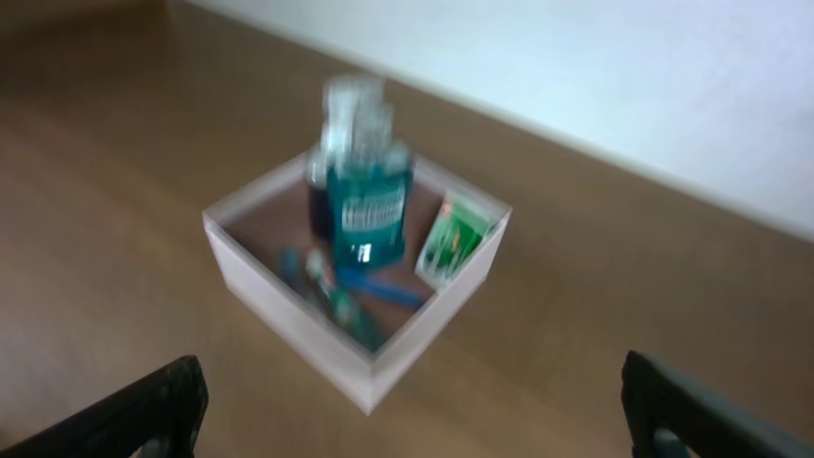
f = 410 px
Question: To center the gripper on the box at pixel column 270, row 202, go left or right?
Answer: left

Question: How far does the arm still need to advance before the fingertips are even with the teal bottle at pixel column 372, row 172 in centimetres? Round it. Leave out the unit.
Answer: 26

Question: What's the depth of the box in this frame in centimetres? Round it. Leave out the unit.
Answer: 40

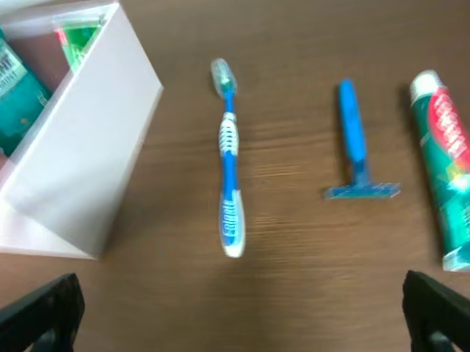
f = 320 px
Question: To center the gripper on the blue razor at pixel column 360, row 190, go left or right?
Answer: right

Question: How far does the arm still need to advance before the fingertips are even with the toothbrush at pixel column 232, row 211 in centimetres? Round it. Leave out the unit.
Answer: 12

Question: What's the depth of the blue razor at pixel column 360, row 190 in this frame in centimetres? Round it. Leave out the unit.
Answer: 21

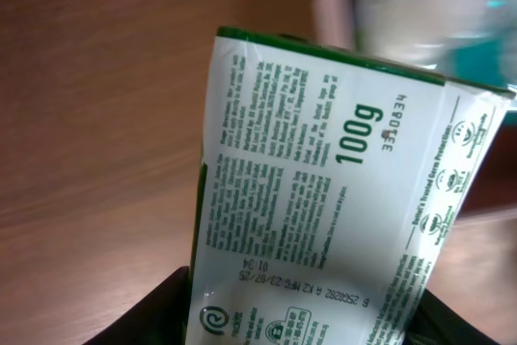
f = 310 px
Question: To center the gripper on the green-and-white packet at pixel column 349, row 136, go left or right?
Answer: right

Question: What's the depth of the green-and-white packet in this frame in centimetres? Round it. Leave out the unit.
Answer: 6

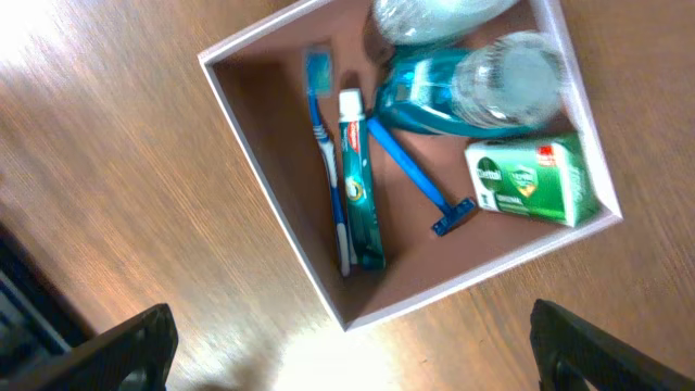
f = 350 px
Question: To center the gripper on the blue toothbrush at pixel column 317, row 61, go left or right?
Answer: left

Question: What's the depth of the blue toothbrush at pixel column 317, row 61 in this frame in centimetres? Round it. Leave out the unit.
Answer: 28

